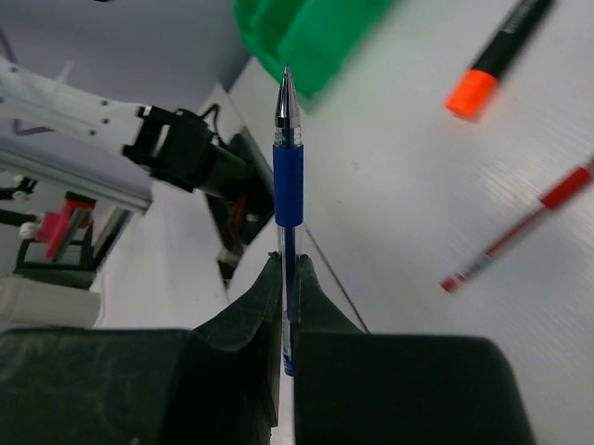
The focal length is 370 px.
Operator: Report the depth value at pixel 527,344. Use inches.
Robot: Around 8.4 inches
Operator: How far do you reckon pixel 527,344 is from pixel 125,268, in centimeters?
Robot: Around 74.3 centimeters
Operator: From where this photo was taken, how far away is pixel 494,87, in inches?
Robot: Around 11.1 inches
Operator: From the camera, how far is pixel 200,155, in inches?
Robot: Around 16.4 inches
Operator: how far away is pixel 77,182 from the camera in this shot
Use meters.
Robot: Around 0.685 meters
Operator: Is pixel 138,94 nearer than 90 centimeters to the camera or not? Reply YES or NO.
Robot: YES
